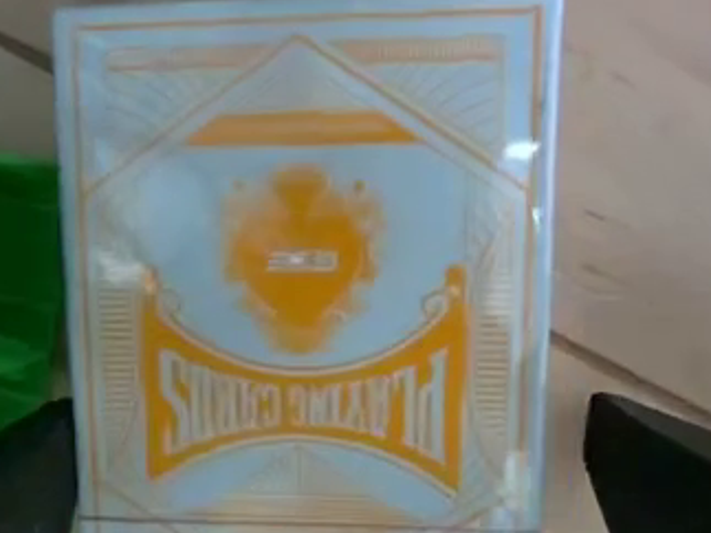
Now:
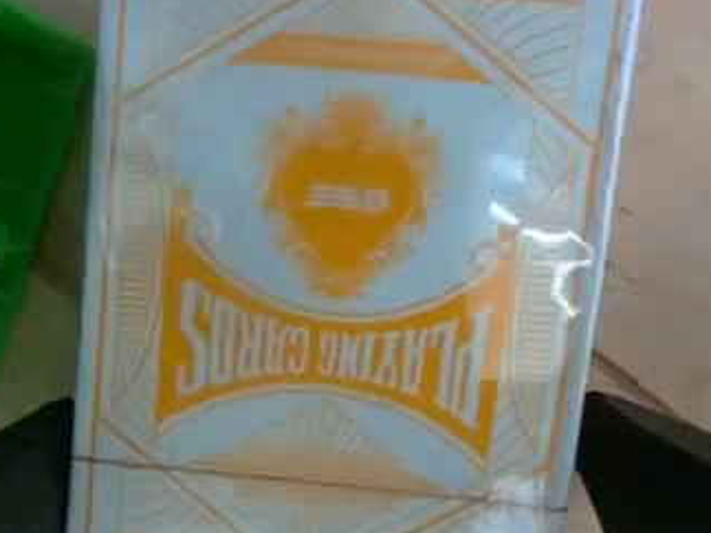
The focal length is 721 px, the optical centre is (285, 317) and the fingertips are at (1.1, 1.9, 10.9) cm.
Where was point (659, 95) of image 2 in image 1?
[605, 97]
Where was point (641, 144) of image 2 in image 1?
[598, 147]
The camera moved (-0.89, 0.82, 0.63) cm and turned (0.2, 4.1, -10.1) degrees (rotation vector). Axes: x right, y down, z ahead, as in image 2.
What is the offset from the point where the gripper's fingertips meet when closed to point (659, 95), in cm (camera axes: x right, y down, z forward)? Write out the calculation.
Same point in image 1: (605, 97)
Lens distortion: small
With the camera's turn undone = (605, 97) rotated by (-0.2, -4.1, 10.1) degrees = (577, 160)
Shift in x = 577 - 659 = -82 px
Pixels from centre = 577 - 285 = 292 px
Depth = (focal length * move right - pixels from centre * move ahead) / shift = (721 * (-0.89) - 292 * 0.63) / (-82) = (-641.69 - 183.96) / (-82) = -825.65 / (-82) = 10.1 cm
Right of the camera = (x - centre x) * depth / focal length = (659 - 285) * 10.1 / 721 = 5.2 cm
Down from the camera = (y - centre y) * depth / focal length = (95 - 317) * 10.1 / 721 = -3.1 cm
Offset = (right, down, depth) - fingertips = (5.2, -3.1, 10.1) - (1.1, 1.9, 10.9) = (4.1, -5.0, -0.8) cm
Between the fingers? no
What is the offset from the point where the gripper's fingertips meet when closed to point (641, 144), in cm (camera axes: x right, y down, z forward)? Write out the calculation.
Same point in image 1: (598, 147)
Lens distortion: small
With the camera's turn undone = (598, 147) rotated by (-0.2, -4.1, 10.1) degrees = (562, 206)
Shift in x = 562 - 641 = -79 px
Pixels from centre = 562 - 285 = 277 px
Depth = (focal length * move right - pixels from centre * move ahead) / shift = (721 * (-0.89) - 277 * 0.63) / (-79) = (-641.69 - 174.51) / (-79) = -816.2 / (-79) = 10.3 cm
Right of the camera = (x - centre x) * depth / focal length = (641 - 285) * 10.3 / 721 = 5.1 cm
Down from the camera = (y - centre y) * depth / focal length = (144 - 317) * 10.3 / 721 = -2.5 cm
Offset = (right, down, depth) - fingertips = (5.1, -2.5, 10.3) - (1.1, 1.9, 10.9) = (4.0, -4.4, -0.6) cm
Between the fingers? no
